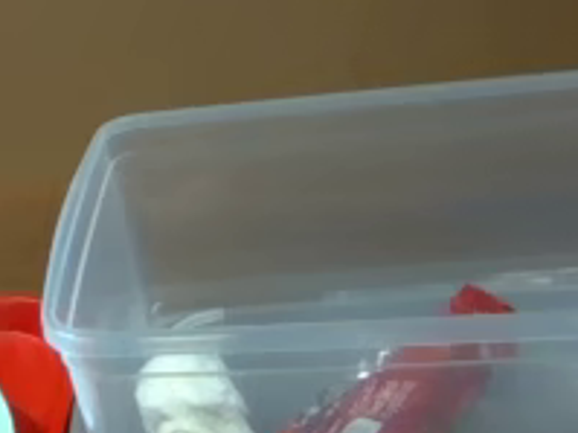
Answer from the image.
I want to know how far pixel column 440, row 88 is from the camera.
434 millimeters
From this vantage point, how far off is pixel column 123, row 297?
381 millimeters
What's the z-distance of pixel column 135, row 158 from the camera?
417 millimeters
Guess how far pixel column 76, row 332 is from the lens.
280 millimeters
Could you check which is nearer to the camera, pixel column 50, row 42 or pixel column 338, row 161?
Pixel column 338, row 161
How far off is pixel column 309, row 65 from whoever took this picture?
601 millimeters
